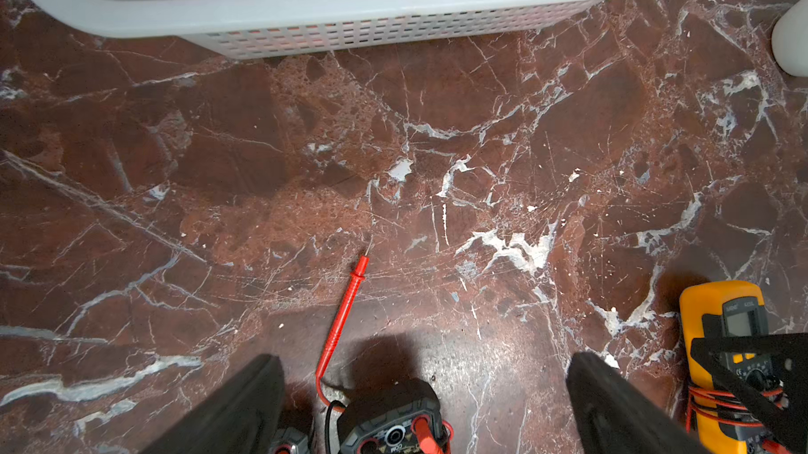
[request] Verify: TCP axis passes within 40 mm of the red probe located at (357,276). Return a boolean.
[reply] False
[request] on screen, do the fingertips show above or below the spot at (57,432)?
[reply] Above
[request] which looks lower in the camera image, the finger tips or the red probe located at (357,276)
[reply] The finger tips
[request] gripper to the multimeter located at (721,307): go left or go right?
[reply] Right
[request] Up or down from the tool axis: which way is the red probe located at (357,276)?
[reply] Down
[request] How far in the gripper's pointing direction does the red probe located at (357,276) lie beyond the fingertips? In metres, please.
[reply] 0.113 m
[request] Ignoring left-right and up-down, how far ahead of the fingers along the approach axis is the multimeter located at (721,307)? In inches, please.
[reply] 4.8 in
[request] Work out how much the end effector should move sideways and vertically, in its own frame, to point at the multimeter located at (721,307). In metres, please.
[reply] 0.247 m to the right, then 0.099 m down
